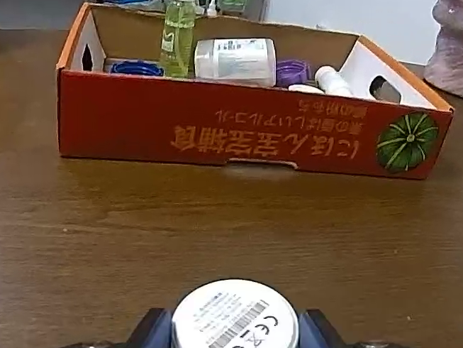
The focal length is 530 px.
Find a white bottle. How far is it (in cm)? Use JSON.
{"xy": [235, 59], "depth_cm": 53.2}
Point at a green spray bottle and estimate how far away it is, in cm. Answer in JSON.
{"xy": [179, 30], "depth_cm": 53.5}
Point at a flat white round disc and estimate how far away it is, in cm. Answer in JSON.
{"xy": [234, 332], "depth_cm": 13.6}
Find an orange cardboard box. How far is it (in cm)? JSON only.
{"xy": [240, 133], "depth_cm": 40.7}
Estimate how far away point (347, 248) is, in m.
0.357
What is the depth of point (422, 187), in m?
0.457
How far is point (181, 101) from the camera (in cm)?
38.4
